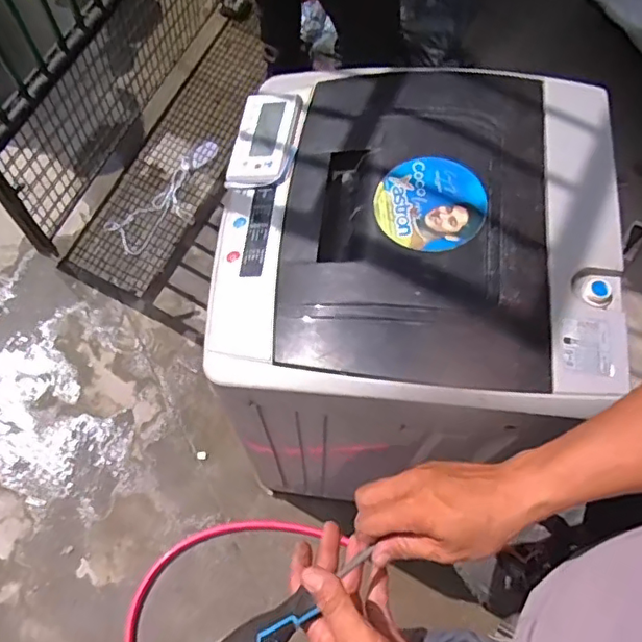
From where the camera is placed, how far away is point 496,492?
45.1 centimetres

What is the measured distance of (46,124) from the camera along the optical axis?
146.3cm

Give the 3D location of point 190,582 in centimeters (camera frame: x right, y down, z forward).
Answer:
(-29.7, 59.2, 132.7)

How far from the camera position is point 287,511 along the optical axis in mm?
1402

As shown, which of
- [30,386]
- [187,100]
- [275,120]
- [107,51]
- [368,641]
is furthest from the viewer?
[187,100]

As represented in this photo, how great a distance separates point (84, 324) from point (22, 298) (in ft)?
0.78

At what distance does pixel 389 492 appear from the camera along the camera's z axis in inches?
19.10

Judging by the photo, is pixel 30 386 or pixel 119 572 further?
pixel 30 386

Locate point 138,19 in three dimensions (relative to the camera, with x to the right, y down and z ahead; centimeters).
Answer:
(-54.6, -89.9, 178.4)

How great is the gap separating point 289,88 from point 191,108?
1.24m

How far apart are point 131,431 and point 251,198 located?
0.92 meters

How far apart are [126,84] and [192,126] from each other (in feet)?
0.75

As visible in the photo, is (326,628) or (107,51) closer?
(326,628)

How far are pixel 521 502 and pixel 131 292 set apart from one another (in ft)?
4.55

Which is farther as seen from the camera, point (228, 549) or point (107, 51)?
point (107, 51)

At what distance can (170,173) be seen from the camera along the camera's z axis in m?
1.81

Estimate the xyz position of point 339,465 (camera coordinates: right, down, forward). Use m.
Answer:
(0.041, 0.325, 1.335)

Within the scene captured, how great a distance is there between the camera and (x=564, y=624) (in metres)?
0.40

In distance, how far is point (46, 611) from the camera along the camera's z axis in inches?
51.81

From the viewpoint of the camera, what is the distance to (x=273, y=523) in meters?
1.39

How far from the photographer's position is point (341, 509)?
4.685ft

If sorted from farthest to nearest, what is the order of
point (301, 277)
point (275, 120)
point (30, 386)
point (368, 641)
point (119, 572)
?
point (30, 386) → point (119, 572) → point (275, 120) → point (301, 277) → point (368, 641)

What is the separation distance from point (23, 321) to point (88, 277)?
0.22m
